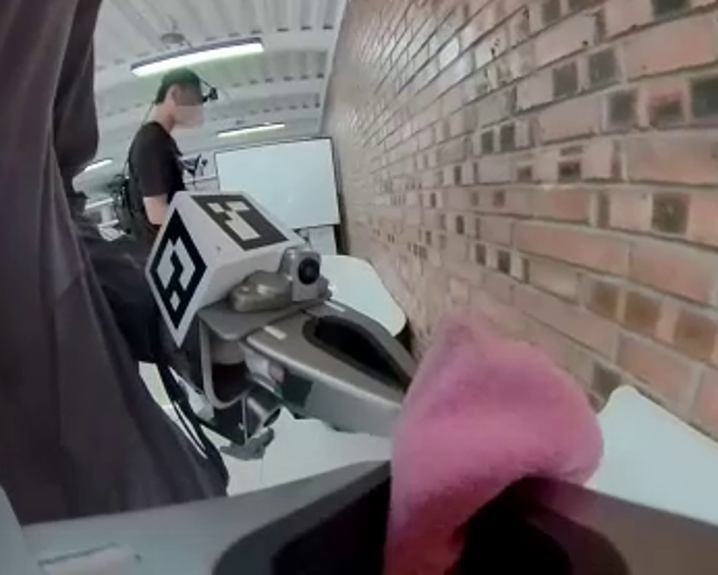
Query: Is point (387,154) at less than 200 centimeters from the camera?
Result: Yes.
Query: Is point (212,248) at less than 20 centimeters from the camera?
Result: Yes.
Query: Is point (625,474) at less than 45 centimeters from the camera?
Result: Yes.
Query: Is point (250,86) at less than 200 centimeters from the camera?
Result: No.
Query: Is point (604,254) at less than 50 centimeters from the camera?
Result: Yes.
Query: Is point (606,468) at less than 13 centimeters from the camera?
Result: No.
